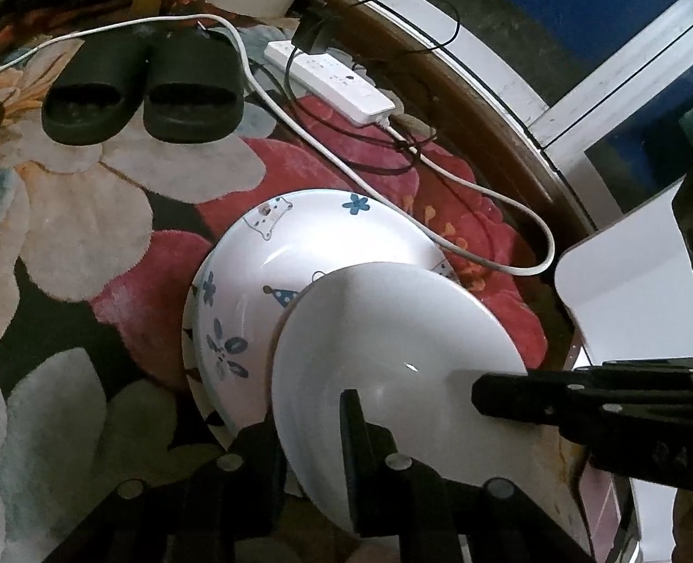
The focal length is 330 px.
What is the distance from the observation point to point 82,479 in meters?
0.12

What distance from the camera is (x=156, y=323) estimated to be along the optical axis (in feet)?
0.60

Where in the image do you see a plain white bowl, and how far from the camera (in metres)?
[392, 355], 0.147 metres

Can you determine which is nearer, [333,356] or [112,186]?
[333,356]

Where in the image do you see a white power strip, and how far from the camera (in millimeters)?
(334, 79), 368 millimeters

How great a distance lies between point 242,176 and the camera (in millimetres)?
266

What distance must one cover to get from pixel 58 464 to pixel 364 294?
7.74 inches

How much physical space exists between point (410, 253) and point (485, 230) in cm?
23.3

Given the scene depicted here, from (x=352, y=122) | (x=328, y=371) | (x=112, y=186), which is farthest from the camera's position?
(x=352, y=122)

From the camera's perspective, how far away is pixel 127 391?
0.513ft

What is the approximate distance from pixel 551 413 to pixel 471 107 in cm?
49.1

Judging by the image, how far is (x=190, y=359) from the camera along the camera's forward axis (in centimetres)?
15.3

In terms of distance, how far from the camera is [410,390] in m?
0.14

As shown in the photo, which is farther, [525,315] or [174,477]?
[525,315]

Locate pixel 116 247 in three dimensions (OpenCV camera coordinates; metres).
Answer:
(-0.156, -0.027, 0.188)

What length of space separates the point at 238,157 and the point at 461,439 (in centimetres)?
27.3

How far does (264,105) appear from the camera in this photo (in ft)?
1.07

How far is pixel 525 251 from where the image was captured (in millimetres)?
460

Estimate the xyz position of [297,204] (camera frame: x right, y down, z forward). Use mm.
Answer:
(-30, -49, 205)
